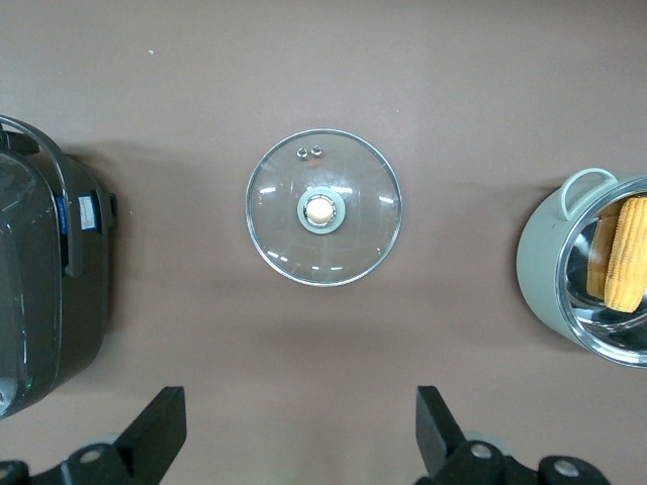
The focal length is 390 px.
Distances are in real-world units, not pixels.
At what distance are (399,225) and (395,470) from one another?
1.366 feet

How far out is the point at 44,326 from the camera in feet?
1.59

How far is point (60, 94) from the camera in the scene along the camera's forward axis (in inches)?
23.52

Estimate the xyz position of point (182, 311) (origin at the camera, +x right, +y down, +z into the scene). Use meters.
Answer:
(-0.236, 0.106, 0.639)

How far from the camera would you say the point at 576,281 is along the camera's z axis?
548 millimetres

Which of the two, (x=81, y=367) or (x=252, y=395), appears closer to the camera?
(x=81, y=367)

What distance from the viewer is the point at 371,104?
0.58 meters

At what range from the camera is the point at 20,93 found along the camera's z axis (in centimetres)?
60.0

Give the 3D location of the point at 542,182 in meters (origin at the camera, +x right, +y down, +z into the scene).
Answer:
(0.322, -0.097, 0.581)

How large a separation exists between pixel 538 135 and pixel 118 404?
80.4 cm

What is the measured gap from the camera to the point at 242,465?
674 millimetres

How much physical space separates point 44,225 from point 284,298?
0.33m

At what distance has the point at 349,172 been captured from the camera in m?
0.59

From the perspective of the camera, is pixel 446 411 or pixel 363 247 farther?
pixel 363 247

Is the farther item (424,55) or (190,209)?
(190,209)

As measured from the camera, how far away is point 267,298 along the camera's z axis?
62.9cm

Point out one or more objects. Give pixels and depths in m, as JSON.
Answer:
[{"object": "corn", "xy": [626, 269], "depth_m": 0.491}, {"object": "lid", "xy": [324, 208], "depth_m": 0.569}, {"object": "pot", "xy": [550, 288], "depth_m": 0.495}]

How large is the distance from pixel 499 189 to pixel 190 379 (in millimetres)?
582
